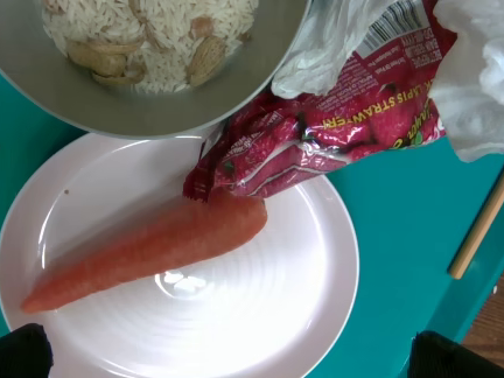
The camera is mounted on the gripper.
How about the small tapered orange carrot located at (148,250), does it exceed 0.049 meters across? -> no
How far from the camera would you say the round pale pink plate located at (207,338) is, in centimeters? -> around 23 centimeters
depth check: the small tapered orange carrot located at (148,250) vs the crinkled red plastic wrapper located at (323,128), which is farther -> the small tapered orange carrot
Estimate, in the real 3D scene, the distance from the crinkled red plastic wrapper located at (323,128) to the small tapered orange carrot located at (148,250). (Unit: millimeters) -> around 96 millimeters
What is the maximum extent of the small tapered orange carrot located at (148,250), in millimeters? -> around 124 millimeters
